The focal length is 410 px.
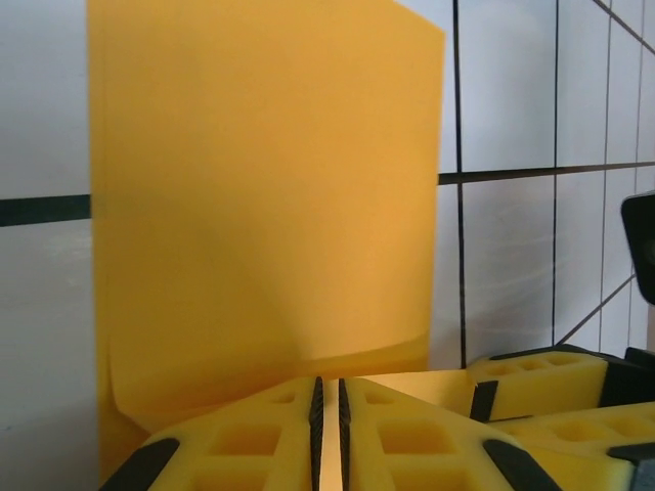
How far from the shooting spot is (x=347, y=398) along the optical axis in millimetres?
79

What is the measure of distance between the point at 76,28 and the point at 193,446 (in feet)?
0.226

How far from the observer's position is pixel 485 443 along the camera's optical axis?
62 millimetres

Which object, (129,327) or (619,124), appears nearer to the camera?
(129,327)

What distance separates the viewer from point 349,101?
0.105 metres

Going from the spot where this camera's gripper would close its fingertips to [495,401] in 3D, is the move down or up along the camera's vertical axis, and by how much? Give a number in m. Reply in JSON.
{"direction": "down", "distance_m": 0.019}

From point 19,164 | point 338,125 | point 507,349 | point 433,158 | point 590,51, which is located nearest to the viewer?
point 19,164

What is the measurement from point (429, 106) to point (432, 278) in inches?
2.23

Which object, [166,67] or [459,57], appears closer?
[166,67]

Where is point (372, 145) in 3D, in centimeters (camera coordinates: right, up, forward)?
(1.3, 2.8, 11.2)

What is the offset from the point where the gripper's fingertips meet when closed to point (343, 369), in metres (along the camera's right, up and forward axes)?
(0.003, 0.001, 0.016)

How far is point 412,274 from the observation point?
12.9 centimetres

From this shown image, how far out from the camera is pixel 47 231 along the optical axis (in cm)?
6.3

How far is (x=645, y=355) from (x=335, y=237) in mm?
132

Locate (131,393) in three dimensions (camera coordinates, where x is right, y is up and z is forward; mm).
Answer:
(-35, -27, 73)

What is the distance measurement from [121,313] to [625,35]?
38.3 cm

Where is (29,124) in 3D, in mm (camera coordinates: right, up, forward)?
(-45, 19, 61)

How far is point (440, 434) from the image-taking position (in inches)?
2.66

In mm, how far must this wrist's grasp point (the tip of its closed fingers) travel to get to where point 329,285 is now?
27

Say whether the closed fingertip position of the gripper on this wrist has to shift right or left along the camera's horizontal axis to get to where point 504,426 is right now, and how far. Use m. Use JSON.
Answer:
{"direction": "right", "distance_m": 0.046}

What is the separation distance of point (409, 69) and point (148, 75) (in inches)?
3.16

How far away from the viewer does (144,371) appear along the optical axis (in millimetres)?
74

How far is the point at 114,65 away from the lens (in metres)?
0.068

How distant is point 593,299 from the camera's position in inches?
11.03

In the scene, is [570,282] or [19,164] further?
[570,282]

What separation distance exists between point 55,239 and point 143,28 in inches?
1.56

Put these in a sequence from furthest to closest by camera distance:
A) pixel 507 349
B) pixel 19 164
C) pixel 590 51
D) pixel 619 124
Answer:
pixel 619 124 > pixel 590 51 > pixel 507 349 > pixel 19 164
